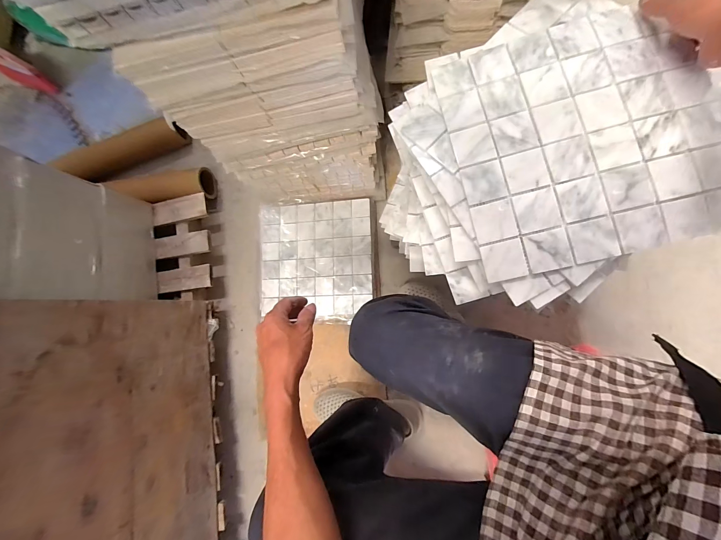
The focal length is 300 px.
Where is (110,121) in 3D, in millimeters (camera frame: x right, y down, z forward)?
(-953, -566, 1154)

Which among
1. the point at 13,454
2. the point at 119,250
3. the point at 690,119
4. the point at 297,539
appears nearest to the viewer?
the point at 297,539

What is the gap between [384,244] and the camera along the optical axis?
828 mm

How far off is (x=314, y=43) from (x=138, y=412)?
74.6 centimetres

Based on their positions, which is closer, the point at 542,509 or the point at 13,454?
the point at 542,509

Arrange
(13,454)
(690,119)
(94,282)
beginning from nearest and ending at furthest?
(690,119), (13,454), (94,282)

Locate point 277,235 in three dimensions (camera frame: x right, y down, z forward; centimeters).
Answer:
(-22.9, -9.6, 83.6)

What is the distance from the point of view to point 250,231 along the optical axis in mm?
901

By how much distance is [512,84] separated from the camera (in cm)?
39.0

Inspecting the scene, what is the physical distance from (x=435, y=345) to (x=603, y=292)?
2.023 ft

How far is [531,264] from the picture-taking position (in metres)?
0.374

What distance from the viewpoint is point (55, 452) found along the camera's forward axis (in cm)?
50.3

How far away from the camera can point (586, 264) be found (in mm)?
363

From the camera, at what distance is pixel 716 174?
0.350 m

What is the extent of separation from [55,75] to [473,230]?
77.30 inches

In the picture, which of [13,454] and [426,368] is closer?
[426,368]

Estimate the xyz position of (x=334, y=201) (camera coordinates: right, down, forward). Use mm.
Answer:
(-74, -194, 856)

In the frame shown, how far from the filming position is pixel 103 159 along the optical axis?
36.19 inches

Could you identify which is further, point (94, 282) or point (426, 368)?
point (94, 282)

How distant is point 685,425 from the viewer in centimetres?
27.8

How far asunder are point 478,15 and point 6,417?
3.314ft

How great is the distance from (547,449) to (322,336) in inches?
23.04

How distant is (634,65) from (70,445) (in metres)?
1.011
